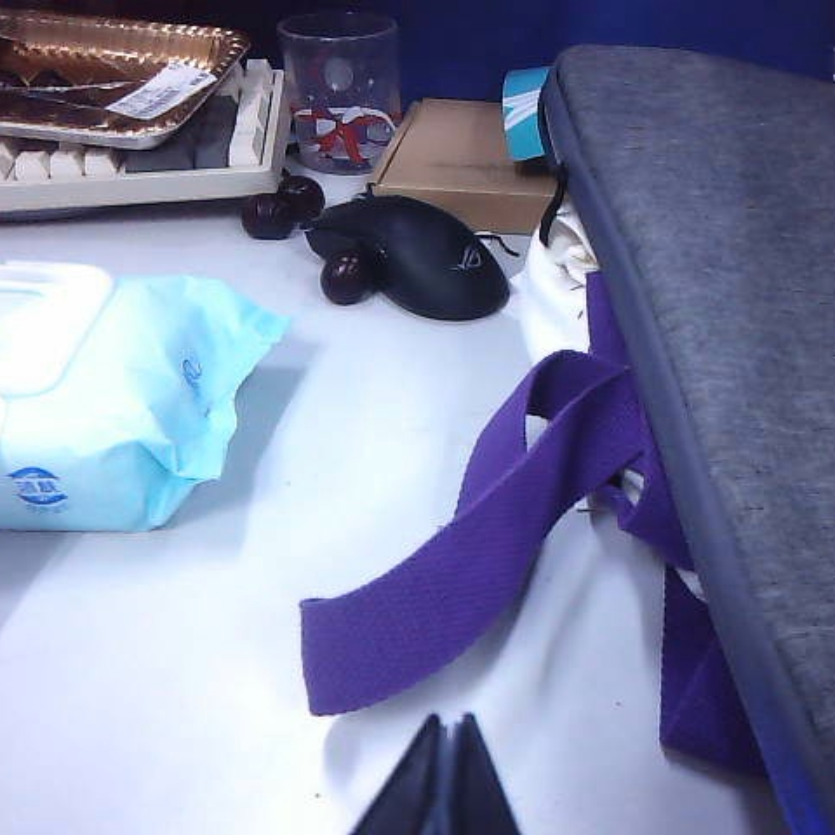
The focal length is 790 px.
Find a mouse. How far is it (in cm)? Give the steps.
Pixel: (418, 253)
Endpoints: (390, 298), (436, 207)
Span in the image = sqrt((436 - 390)**2 + (298 - 207)**2) = 102 px
True span ~ 5.6 cm
Depth = focal length * true span / span in the image = 790 * 5.6 / 102 = 43.4 cm
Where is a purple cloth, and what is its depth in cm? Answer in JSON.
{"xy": [376, 639], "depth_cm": 20.3}
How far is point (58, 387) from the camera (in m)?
0.270
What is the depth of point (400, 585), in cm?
20.2
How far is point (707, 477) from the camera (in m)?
0.205
